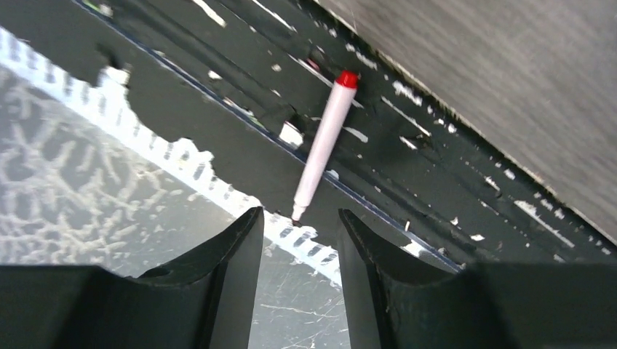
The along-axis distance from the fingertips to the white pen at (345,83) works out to 3.5 cm.
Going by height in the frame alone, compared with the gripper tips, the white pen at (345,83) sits higher.
